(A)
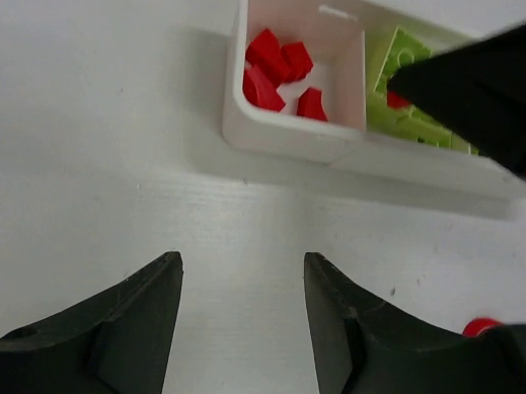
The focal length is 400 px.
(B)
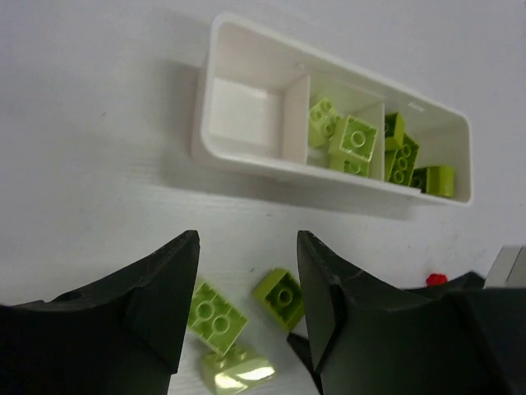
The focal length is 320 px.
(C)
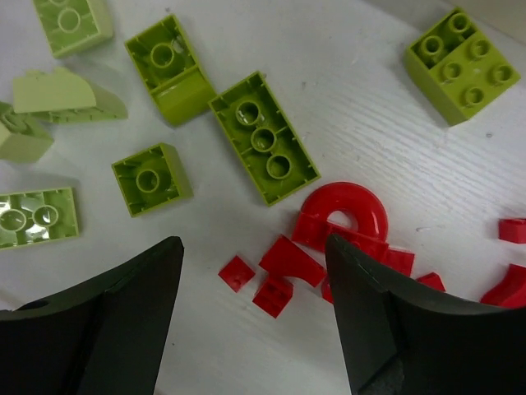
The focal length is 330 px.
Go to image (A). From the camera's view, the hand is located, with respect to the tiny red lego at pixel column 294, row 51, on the left.
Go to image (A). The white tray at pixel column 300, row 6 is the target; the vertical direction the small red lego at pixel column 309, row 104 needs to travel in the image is up.
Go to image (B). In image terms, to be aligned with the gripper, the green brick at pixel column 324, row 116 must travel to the left.
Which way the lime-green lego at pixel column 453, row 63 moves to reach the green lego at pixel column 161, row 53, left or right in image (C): left.
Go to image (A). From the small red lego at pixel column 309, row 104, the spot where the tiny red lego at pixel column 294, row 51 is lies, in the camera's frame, 10mm to the left, 36mm up and 2mm forward.
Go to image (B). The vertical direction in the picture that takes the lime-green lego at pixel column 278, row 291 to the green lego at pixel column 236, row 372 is down.
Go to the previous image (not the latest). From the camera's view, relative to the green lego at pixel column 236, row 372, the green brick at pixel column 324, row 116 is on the right.
